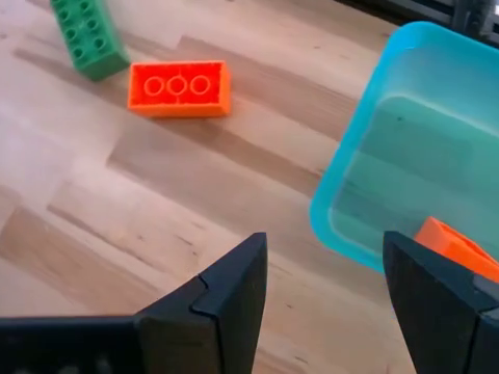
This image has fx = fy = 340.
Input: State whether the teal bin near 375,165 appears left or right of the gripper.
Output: right
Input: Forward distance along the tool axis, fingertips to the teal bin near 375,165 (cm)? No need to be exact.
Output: 13
